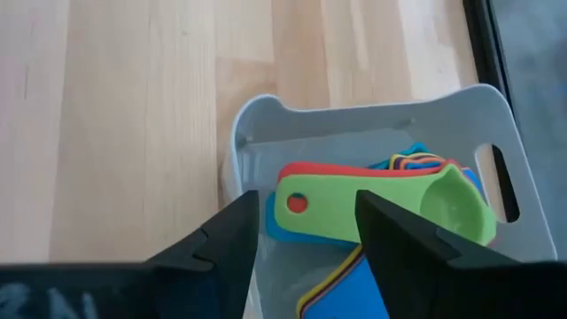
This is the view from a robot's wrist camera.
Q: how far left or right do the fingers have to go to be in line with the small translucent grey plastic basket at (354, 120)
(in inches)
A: right by 1.6 in
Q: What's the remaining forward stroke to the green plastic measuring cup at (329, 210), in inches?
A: ~1.5 in
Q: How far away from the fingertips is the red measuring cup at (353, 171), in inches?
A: ~2.2 in
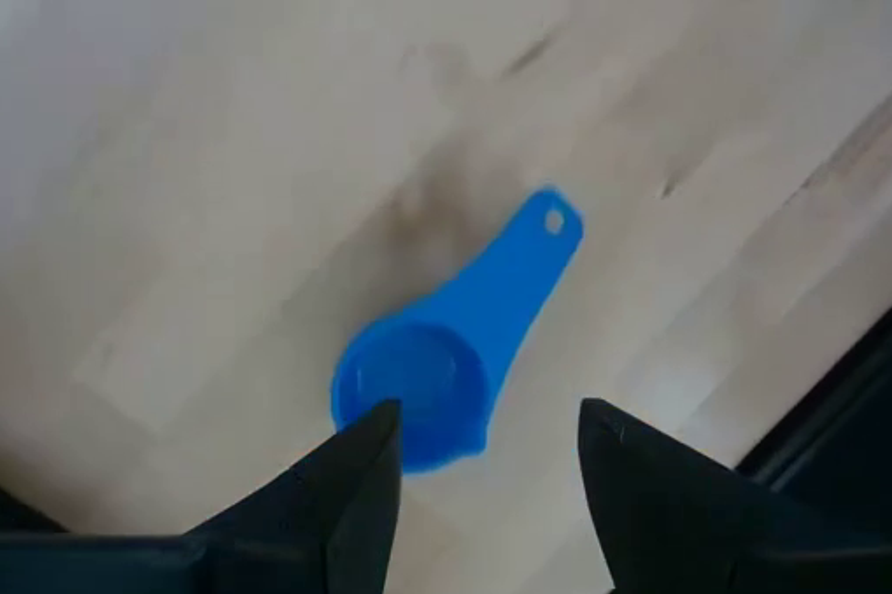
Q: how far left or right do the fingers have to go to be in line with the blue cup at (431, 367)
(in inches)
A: left by 0.5 in
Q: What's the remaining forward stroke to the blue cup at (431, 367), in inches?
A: ~4.3 in
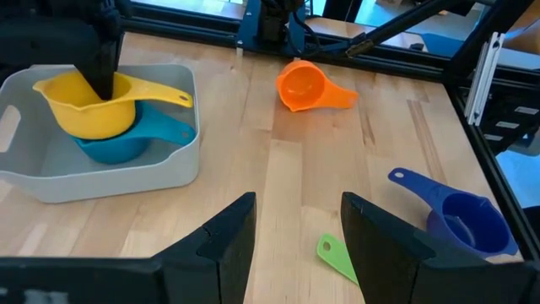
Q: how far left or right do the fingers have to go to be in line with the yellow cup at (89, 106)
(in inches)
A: left by 7.4 in
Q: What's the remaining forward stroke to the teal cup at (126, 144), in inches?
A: ~8.0 in
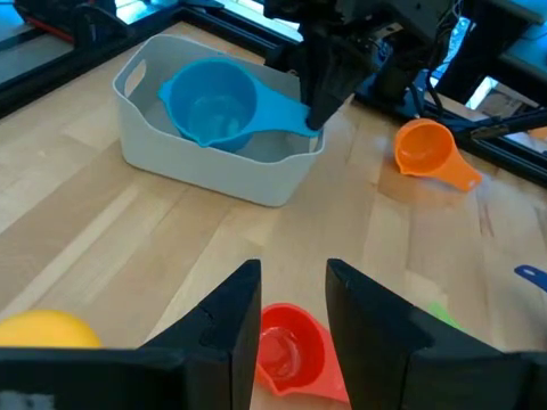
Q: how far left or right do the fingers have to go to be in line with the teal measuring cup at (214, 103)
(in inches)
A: left by 2.1 in
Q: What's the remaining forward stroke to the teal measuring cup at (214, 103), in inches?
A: ~10.7 in
